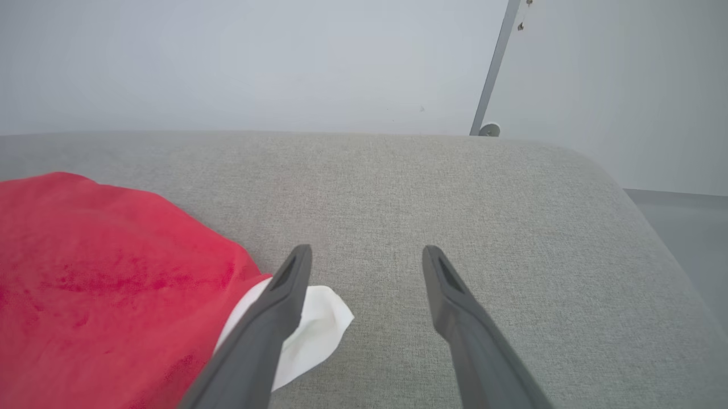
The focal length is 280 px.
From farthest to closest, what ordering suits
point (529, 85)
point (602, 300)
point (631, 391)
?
point (529, 85), point (602, 300), point (631, 391)

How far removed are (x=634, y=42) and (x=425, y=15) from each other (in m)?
0.35

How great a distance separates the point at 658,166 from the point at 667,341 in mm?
629

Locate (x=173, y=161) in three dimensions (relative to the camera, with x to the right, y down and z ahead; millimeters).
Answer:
(-221, -49, 324)

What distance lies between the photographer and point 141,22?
415 millimetres

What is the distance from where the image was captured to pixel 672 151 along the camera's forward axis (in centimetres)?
57.1

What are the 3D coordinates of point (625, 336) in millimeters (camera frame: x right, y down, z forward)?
(191, 96, 195)

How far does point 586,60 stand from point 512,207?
383 millimetres

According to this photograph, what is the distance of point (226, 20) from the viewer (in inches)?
16.32

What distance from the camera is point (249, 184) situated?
0.29 m

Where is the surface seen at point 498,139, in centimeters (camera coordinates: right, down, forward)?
(18.1, -8.5, 37.4)

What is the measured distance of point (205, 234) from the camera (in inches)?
8.47

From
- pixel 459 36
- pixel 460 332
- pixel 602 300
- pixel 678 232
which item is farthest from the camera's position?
pixel 678 232

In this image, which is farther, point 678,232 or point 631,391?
point 678,232

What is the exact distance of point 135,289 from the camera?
169 millimetres

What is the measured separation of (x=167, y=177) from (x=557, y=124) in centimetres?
66.1

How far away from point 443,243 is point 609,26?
1.579 ft

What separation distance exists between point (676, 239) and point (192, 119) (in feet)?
3.85

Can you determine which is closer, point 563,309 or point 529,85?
point 563,309

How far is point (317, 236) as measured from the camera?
0.24m

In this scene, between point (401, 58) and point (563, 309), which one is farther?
point (401, 58)

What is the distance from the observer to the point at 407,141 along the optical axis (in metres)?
0.36

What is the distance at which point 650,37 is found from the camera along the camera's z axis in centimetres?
42.5
